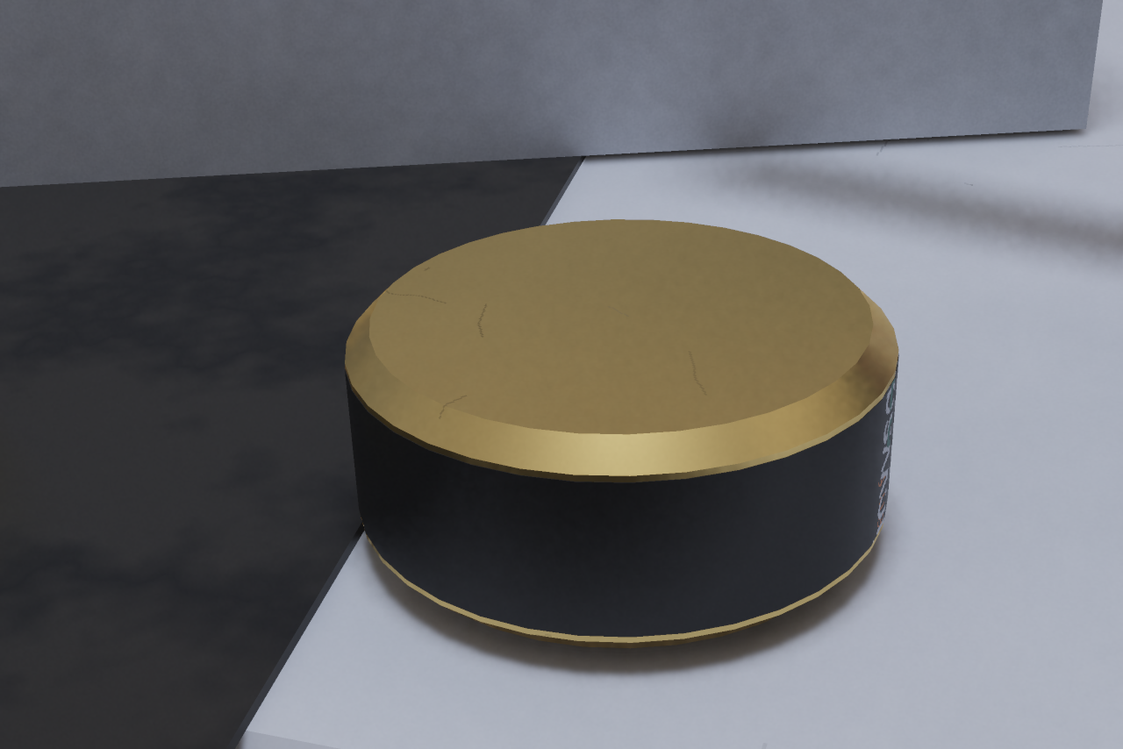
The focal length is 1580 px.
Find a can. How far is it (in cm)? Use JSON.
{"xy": [622, 430], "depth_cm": 21.0}
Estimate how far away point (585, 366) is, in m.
0.227
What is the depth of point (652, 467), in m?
0.208
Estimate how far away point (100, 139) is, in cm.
40.0
